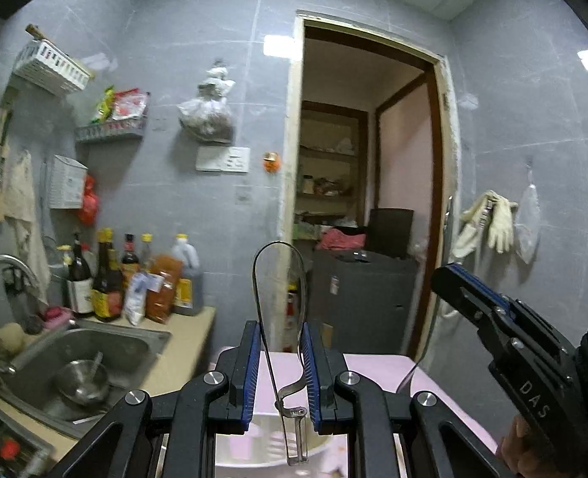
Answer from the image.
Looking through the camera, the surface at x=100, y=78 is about 64.9 cm away.
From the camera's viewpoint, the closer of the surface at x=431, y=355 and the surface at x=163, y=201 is the surface at x=163, y=201.
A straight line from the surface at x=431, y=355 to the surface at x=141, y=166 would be 146.0 cm long.
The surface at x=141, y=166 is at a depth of 76.9 cm.
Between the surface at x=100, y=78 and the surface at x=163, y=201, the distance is 62.1 cm.
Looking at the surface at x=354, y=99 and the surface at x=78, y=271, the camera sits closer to the surface at x=78, y=271.
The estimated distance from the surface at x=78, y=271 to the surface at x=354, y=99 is 236.2 cm.
